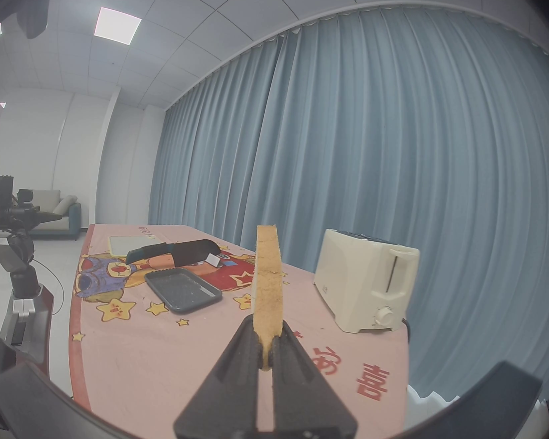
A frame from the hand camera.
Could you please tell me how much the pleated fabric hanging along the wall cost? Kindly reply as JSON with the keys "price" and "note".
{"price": null, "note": "The photo doesn't show what the fabric cost, so I'm unable to tell."}

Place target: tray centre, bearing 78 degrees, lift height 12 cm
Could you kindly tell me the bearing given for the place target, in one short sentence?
The bearing given for the place target is 78 degrees.

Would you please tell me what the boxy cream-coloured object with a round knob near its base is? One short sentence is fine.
It appears to be a toaster.

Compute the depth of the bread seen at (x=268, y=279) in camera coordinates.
Looks like 80 millimetres.

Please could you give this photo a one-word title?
Breakfast

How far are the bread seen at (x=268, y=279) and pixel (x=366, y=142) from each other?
Just about 1068 millimetres.

